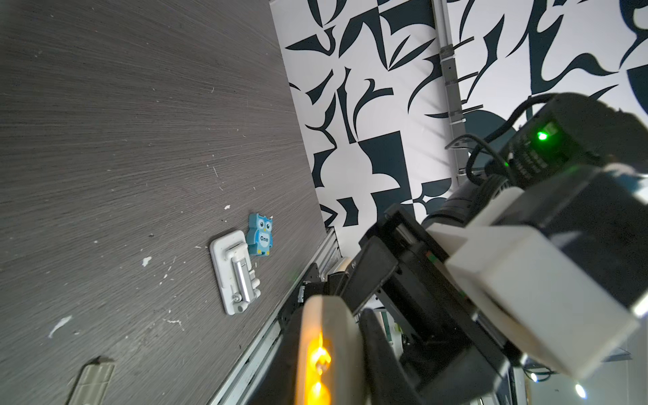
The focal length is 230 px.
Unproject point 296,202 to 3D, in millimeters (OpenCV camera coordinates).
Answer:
(-95, 21, 601)

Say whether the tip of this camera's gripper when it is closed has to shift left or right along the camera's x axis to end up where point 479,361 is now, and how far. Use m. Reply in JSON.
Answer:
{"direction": "right", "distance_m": 0.073}

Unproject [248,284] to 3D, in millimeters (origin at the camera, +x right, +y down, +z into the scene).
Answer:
(-132, 135, 359)

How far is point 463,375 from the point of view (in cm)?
11.1

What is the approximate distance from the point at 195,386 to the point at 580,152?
16.43 inches

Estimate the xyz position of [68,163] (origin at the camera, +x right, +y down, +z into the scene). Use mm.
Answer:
(-243, -26, 208)

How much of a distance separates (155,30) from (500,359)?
0.475 metres

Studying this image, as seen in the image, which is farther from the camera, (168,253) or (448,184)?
(448,184)

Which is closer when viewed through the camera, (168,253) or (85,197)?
(85,197)

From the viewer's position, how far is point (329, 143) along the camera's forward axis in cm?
75.9

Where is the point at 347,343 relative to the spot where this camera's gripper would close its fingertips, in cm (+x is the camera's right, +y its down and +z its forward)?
(0.6, -0.8, -2.5)

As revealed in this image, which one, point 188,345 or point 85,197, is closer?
point 85,197

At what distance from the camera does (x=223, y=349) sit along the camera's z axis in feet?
1.073

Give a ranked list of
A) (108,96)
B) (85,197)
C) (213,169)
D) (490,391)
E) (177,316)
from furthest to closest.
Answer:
(213,169) → (177,316) → (108,96) → (85,197) → (490,391)

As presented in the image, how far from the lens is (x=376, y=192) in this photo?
0.753 metres

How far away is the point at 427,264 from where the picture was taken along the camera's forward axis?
0.131 metres

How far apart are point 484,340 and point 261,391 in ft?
0.376

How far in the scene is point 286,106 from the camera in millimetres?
642

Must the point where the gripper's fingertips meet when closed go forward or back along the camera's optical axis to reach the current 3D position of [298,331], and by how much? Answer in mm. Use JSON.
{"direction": "back", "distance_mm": 24}

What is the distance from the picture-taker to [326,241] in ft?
2.446

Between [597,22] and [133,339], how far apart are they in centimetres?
100.5

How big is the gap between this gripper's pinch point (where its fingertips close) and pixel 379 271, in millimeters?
45

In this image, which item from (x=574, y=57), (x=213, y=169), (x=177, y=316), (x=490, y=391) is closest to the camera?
(x=490, y=391)

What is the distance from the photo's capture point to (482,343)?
115 millimetres

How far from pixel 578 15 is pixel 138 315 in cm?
97.6

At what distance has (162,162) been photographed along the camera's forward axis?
0.289 meters

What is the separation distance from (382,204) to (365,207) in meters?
0.058
